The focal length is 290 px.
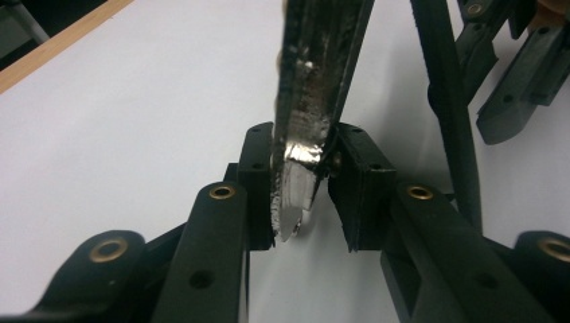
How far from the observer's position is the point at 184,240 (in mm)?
61

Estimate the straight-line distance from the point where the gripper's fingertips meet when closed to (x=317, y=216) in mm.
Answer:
59

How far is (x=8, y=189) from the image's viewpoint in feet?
0.641

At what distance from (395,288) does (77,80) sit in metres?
0.320

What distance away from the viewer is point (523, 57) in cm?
11.7

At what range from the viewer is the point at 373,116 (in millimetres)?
195

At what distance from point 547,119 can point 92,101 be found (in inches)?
13.14

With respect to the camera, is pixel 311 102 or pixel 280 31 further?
pixel 280 31

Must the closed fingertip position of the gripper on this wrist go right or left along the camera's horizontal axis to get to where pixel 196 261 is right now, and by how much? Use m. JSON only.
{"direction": "left", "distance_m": 0.022}

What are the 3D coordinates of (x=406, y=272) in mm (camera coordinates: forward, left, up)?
(76, -32, -29)

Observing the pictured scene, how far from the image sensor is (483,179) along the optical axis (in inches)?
6.09

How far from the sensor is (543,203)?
0.467 ft

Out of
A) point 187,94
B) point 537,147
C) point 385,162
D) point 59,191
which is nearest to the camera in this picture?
point 385,162

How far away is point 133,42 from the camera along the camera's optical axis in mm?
311

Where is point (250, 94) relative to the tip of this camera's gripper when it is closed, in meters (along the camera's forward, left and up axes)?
(0.119, 0.031, 0.047)

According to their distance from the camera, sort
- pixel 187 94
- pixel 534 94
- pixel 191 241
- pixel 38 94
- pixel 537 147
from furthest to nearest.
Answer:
pixel 38 94, pixel 187 94, pixel 537 147, pixel 534 94, pixel 191 241

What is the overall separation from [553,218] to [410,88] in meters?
0.113

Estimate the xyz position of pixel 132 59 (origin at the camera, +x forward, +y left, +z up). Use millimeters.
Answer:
(286, 151, 101)

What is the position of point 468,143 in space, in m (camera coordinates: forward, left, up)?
(0.099, -0.063, 0.006)

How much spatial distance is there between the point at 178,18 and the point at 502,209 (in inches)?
14.05

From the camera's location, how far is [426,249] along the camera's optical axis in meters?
0.060

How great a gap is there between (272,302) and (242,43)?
9.16 inches

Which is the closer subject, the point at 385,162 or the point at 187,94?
the point at 385,162

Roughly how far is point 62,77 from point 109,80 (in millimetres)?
57

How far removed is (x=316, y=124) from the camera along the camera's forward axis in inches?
3.03

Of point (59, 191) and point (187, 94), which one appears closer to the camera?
point (59, 191)

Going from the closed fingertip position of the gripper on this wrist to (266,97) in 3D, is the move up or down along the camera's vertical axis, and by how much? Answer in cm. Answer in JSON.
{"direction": "up", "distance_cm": 4.4}
